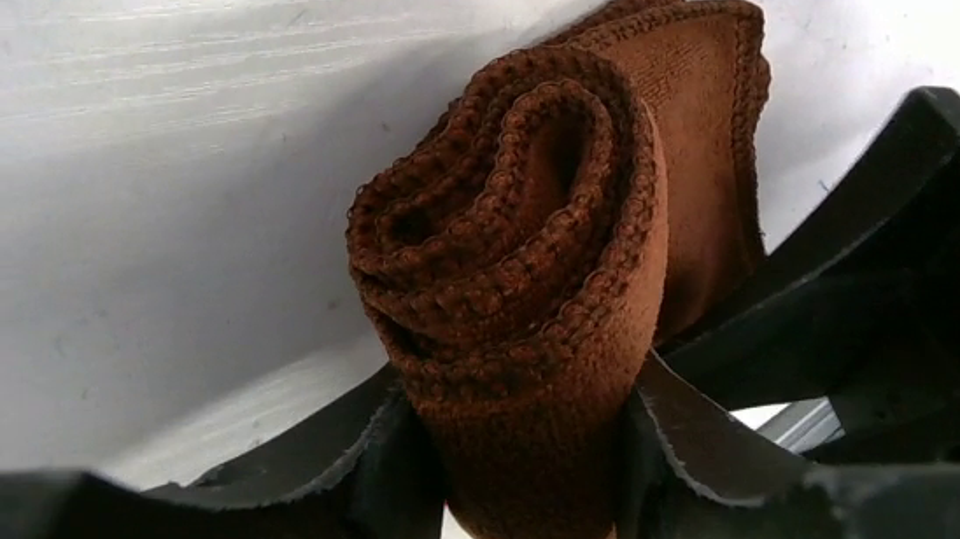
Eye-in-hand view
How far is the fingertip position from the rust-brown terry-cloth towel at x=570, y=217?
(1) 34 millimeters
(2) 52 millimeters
2

